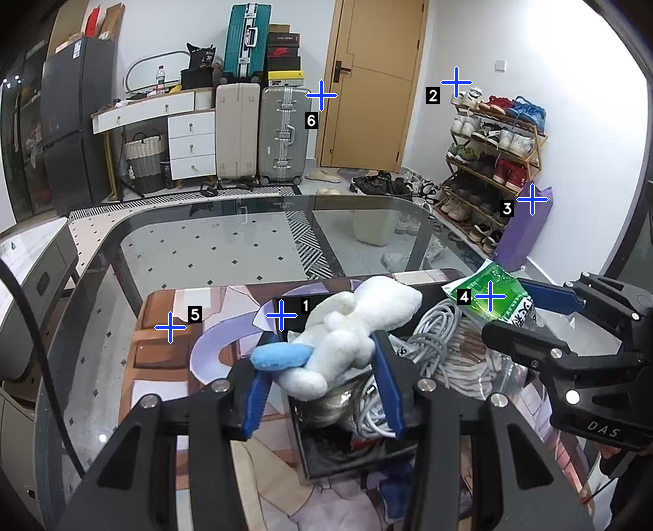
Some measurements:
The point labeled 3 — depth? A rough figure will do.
Roughly 1.0 metres from the viewpoint.

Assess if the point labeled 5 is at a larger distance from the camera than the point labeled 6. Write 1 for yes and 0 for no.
0

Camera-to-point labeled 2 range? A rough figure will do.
The point labeled 2 sits about 1.5 metres away.

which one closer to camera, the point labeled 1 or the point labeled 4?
The point labeled 4.

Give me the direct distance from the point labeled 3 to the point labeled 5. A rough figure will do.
I get 1.5 metres.

